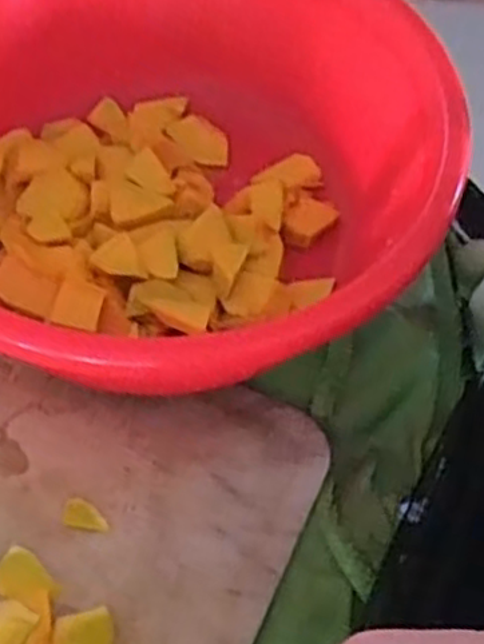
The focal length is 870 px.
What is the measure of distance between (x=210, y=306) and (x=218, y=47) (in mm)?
177

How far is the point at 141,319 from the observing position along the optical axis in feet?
1.506

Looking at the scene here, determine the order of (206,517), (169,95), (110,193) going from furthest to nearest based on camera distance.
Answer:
1. (169,95)
2. (110,193)
3. (206,517)

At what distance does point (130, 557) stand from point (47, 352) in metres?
0.117

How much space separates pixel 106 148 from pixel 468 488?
11.32 inches

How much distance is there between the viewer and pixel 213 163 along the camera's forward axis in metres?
0.553

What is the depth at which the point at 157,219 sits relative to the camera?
0.496 meters

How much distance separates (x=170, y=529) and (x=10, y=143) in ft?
0.816

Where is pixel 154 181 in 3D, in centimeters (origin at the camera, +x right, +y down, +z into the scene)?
(-5.0, -7.9, 49.9)

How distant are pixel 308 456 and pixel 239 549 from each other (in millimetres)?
65

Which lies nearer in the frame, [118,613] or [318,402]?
[118,613]

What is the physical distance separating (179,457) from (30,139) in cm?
21.9

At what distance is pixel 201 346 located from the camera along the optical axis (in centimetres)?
36.1

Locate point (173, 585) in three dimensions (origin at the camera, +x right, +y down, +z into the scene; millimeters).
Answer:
(-33, 127, 406)

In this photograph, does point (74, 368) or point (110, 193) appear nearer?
point (74, 368)

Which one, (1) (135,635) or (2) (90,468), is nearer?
(1) (135,635)

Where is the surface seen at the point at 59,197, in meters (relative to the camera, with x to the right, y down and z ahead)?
(-0.103, -0.070, 0.493)

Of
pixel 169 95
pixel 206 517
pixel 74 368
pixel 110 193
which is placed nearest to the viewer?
pixel 74 368

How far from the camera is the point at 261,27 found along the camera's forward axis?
535mm

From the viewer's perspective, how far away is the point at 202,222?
0.491m

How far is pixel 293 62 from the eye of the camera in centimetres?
53.5

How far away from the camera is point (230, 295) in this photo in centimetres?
47.9

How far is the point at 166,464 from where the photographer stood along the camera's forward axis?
44.2 cm
